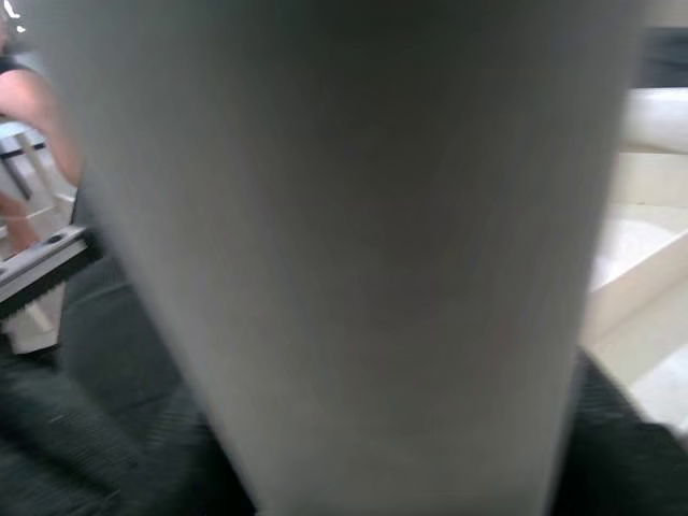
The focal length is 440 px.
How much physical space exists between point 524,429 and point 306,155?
4.8 cm

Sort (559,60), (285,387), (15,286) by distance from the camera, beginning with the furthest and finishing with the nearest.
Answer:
(15,286)
(285,387)
(559,60)

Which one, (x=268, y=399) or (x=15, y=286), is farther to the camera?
(x=15, y=286)

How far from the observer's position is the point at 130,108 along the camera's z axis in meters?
0.041

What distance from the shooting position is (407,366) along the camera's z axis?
5.1 cm

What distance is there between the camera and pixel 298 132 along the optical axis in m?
0.039

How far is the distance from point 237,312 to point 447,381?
26 mm

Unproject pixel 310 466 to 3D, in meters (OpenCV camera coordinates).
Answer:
(-0.005, 0.031, 0.064)

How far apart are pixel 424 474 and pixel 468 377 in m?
0.020

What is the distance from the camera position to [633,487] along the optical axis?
5.8 cm

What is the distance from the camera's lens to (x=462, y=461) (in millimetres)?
61

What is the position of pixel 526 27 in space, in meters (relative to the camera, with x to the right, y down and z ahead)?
(0.014, -0.018, 0.035)

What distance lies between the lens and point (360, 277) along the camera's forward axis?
45 mm

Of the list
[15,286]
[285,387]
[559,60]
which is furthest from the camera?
[15,286]

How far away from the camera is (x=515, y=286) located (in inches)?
1.82

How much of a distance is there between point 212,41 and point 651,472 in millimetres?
74

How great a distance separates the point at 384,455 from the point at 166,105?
0.168ft

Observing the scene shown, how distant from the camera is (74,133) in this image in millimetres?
46

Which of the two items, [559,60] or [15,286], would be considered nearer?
[559,60]

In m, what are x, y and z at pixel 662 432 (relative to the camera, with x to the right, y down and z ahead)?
(0.046, 0.026, 0.063)

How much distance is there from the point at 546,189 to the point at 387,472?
45 millimetres

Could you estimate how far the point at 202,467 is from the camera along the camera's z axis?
64 millimetres

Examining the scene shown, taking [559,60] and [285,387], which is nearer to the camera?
[559,60]
